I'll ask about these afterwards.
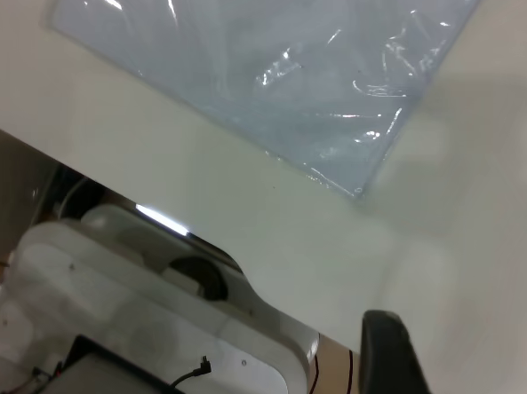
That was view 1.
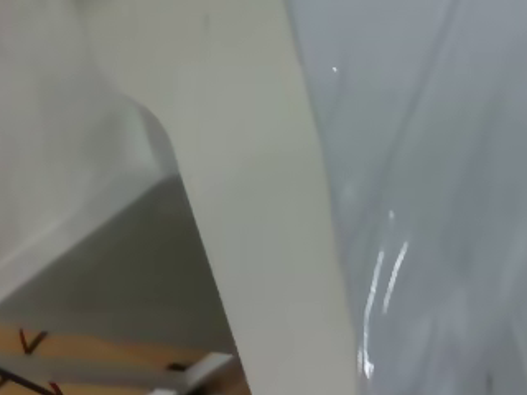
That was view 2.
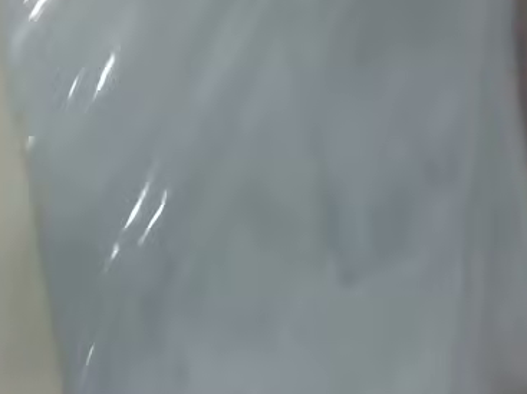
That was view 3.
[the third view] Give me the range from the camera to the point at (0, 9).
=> 0.330 m
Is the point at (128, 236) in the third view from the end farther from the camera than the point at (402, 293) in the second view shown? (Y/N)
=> Y
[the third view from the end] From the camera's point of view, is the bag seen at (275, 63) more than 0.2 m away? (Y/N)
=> Y
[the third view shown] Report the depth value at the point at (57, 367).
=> 0.289 m
